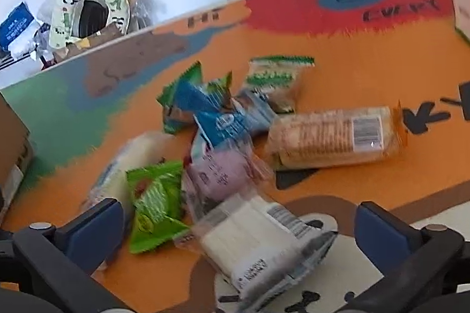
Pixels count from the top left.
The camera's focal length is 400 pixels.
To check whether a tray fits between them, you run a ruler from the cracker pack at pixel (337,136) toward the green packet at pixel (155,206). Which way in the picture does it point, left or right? left
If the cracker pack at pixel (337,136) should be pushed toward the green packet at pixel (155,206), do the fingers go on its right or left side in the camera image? right
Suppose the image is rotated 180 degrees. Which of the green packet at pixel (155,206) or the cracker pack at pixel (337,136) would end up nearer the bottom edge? the cracker pack
